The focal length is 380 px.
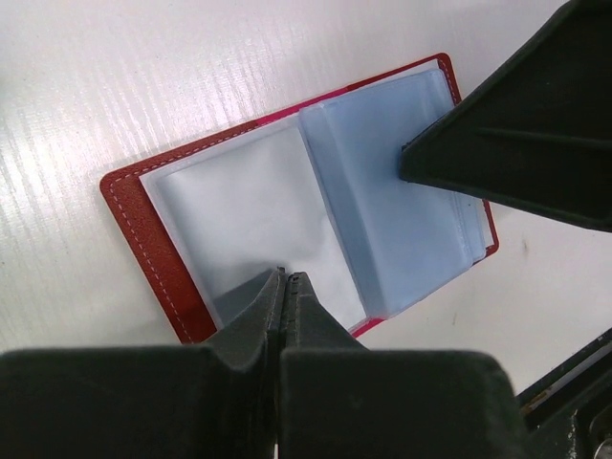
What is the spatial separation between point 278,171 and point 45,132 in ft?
0.256

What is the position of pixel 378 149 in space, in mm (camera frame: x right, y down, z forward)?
(29, -35, 157)

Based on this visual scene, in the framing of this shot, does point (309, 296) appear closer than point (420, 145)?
Yes

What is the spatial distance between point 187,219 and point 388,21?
0.121 meters

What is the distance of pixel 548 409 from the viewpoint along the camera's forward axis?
0.241 meters

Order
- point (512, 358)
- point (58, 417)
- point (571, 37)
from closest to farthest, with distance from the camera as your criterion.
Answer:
point (58, 417), point (571, 37), point (512, 358)

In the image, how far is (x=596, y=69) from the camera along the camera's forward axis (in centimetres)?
10.5

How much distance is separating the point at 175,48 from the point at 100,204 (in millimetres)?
60

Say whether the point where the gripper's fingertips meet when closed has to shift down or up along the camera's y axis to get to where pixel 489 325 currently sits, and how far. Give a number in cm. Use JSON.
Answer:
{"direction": "down", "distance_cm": 3.2}

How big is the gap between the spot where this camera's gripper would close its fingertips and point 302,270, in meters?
0.008

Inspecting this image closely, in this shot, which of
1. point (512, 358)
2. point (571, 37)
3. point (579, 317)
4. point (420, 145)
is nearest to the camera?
point (571, 37)

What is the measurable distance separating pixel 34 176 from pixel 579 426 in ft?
1.097

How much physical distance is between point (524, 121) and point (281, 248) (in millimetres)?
96

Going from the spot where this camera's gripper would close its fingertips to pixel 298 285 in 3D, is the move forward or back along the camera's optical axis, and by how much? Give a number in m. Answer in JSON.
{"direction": "back", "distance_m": 0.025}

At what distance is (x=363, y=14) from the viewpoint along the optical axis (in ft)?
0.517

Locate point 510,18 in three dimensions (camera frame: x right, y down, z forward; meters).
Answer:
(0.104, -0.111, 0.190)

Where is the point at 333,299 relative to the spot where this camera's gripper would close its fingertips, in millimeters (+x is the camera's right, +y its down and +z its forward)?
(17, 10, 13)

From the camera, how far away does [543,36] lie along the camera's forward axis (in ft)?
0.354

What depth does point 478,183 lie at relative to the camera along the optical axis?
13.8 centimetres

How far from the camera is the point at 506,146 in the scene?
5.01 inches

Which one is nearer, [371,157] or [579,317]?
[371,157]

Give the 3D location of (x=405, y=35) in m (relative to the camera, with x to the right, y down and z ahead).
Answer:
(0.044, -0.089, 0.167)

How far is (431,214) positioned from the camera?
6.68 inches

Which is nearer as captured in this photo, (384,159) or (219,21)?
(219,21)

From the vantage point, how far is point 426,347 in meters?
0.189

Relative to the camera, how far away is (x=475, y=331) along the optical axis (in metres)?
0.201

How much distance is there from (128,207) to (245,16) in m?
0.082
